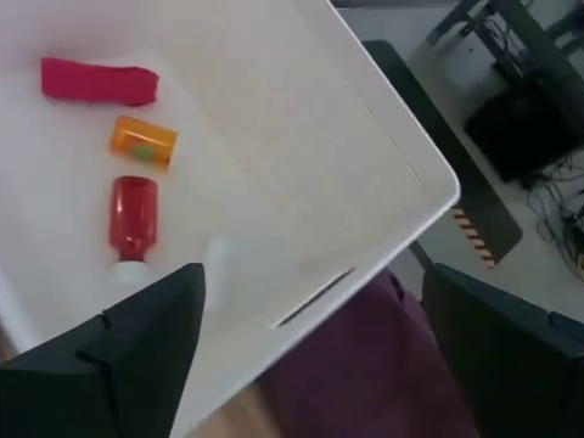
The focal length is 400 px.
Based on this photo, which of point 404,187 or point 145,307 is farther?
point 404,187

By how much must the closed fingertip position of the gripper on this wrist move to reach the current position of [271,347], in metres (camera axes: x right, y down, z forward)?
(-0.020, 0.045, 0.087)

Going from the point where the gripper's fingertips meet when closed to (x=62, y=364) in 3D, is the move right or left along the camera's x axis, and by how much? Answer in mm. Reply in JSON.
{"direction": "left", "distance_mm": 43}

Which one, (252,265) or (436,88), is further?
(436,88)

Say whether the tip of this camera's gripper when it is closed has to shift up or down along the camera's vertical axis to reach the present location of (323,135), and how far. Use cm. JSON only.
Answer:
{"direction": "up", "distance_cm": 10.1}

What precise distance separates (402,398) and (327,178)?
8.86 inches

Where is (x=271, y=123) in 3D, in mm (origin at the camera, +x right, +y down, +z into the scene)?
(-22, -103, 427)

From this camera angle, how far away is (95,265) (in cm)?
35.7

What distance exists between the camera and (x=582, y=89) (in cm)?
207.3

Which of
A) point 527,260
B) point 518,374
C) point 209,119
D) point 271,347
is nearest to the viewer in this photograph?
point 518,374

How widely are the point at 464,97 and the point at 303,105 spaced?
8.279 ft

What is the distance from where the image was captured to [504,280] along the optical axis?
1.987 metres

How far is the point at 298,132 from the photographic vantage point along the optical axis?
407 mm

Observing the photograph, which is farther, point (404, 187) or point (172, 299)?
point (404, 187)

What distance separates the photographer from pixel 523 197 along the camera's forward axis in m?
2.406

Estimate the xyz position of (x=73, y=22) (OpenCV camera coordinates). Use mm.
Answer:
(-216, -195, 388)

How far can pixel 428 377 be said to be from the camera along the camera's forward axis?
378 millimetres

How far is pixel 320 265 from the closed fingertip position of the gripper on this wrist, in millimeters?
328

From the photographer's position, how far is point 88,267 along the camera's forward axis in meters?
0.353

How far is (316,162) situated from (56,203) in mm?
251

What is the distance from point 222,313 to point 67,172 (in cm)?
20.3

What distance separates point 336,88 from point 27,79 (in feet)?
1.022

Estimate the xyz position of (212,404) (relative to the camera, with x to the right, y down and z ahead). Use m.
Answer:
(-0.033, 0.076, 0.162)

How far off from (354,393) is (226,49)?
378 millimetres

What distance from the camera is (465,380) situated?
8.9cm

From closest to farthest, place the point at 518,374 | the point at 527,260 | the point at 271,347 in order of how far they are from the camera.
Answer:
1. the point at 518,374
2. the point at 271,347
3. the point at 527,260

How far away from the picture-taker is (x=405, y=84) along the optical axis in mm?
2273
